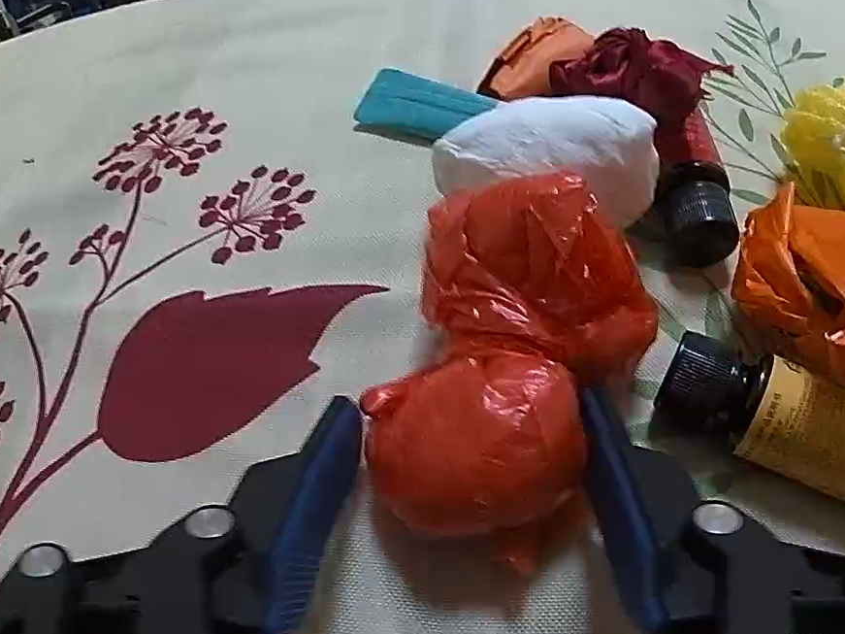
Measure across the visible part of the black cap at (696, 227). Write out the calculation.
Real size ~ 3.0 cm
Opposite edges: (682, 163), (705, 269)
Size in pixels = sqrt((705 - 682)**2 + (269 - 163)**2) = 108 px
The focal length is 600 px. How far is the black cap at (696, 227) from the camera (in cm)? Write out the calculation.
Distance = focal length * real size / size in pixels = 600 * 3.0 / 108 = 16.7 cm
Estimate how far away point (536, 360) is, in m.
0.11
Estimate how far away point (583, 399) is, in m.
0.11
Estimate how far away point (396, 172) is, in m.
0.19
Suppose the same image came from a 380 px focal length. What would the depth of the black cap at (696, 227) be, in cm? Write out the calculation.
Distance = focal length * real size / size in pixels = 380 * 3.0 / 108 = 10.6 cm
